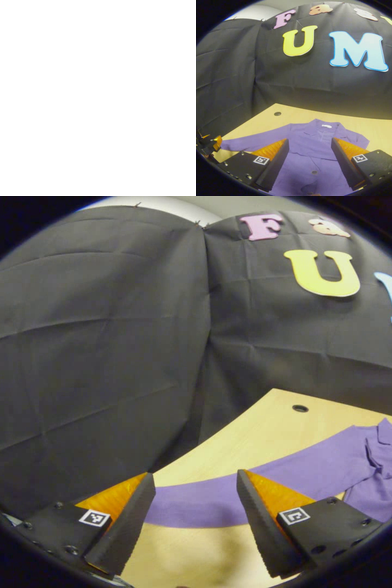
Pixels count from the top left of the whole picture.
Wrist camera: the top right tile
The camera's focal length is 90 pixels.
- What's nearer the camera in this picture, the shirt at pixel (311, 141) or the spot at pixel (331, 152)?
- Pretty sure it's the spot at pixel (331, 152).
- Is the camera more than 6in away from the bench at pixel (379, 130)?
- Yes
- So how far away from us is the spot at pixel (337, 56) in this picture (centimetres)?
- Depth: 41.2cm.
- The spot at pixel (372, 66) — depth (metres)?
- Around 0.301m.
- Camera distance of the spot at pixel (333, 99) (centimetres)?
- I'd estimate 51.4cm.
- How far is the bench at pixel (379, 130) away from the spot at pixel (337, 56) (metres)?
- About 0.556m apart.
